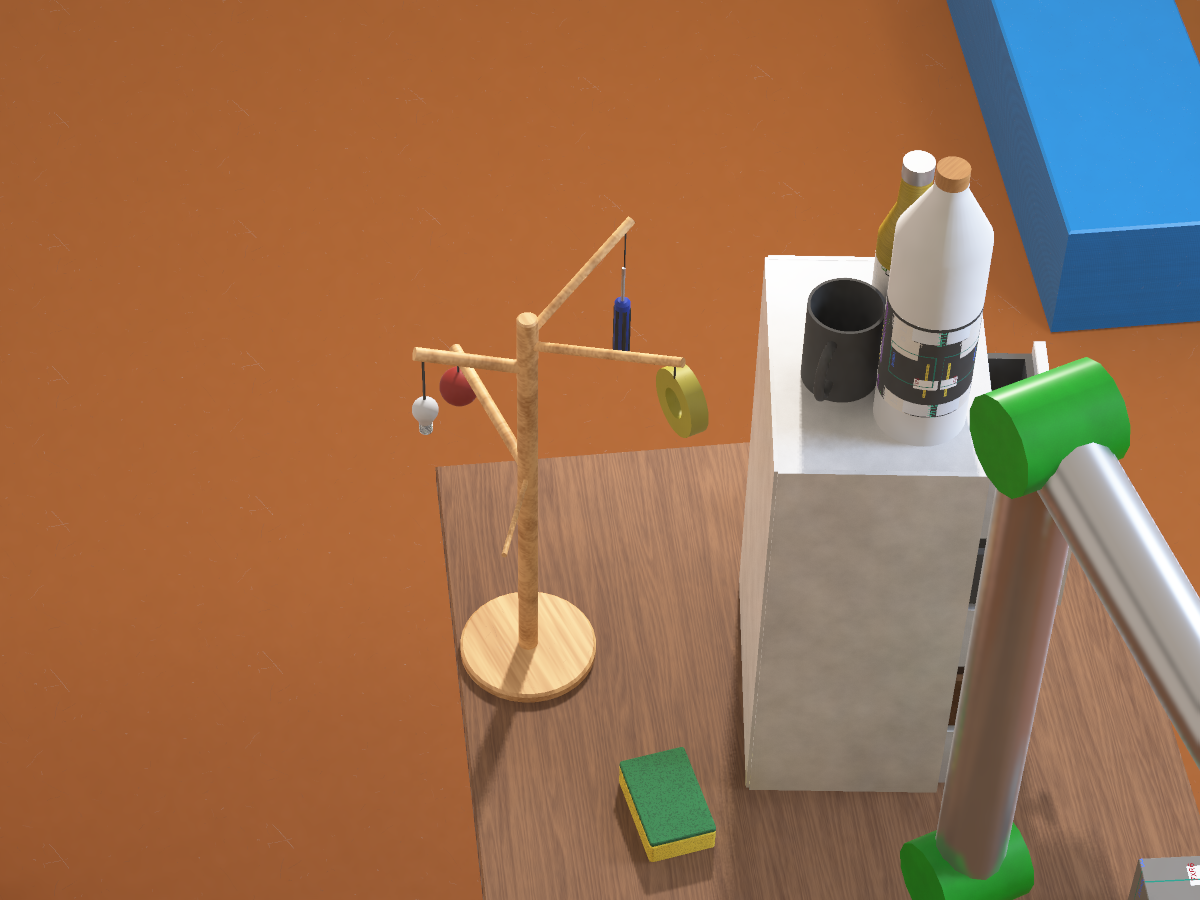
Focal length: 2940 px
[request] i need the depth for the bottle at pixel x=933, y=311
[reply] 2.6 meters
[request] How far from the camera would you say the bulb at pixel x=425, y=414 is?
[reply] 2.9 meters
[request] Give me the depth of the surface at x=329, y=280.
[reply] 4.7 meters
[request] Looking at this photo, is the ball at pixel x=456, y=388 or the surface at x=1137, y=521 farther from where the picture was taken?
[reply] the ball at pixel x=456, y=388
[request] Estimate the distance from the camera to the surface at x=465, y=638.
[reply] 3.2 meters
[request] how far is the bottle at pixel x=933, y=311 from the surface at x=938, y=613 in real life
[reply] 0.4 meters
